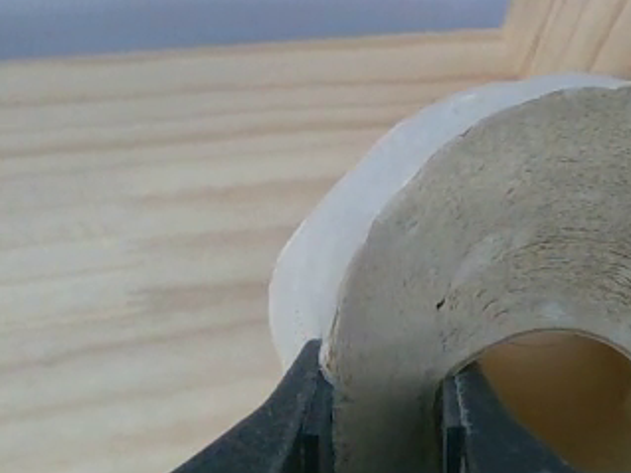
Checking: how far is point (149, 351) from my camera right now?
268mm
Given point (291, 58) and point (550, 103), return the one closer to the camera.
point (550, 103)
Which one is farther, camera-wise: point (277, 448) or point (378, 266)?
point (378, 266)
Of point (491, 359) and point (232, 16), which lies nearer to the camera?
point (491, 359)
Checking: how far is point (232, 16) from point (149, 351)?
151mm
